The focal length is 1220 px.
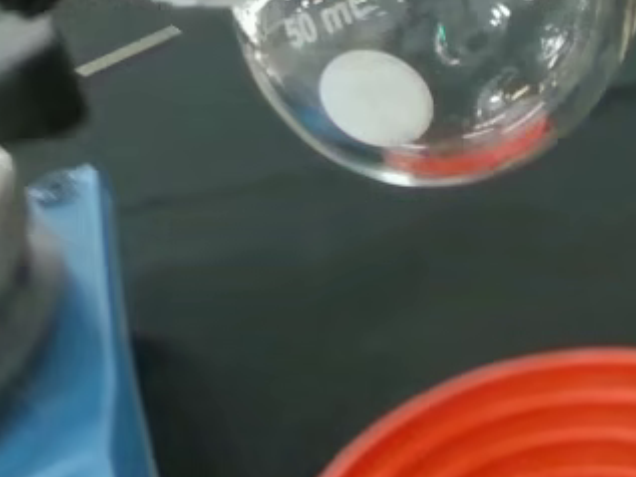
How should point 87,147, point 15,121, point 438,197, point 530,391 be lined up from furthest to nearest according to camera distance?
point 87,147 > point 438,197 > point 15,121 > point 530,391

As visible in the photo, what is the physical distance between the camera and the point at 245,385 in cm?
34.5

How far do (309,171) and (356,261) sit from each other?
2.86 inches

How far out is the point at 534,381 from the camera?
23.4cm

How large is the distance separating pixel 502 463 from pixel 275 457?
0.092 meters

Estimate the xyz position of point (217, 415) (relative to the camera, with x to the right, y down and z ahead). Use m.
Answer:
(-0.028, 0.049, 0.337)

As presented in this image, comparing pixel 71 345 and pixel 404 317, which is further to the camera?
pixel 404 317

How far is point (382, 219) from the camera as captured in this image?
40.1cm

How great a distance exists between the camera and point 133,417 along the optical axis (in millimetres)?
268

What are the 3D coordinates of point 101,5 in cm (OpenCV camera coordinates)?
(-12.5, -13.5, 71.7)

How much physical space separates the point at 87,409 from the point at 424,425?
0.070 meters

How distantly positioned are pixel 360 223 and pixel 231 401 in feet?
0.293

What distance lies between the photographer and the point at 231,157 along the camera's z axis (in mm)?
479

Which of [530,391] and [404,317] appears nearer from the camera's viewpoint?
[530,391]

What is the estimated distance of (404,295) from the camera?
0.359 meters

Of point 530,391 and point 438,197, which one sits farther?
point 438,197

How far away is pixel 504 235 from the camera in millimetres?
369

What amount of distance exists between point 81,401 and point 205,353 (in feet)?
0.363

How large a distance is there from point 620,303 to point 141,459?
13.7 centimetres

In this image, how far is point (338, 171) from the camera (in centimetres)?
44.1

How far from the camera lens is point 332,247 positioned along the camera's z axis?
39.6 centimetres

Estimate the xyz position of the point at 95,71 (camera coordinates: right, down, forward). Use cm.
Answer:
(-11.2, -8.4, 62.0)

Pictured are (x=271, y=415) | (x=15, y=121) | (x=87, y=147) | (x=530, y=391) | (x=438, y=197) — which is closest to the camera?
(x=530, y=391)
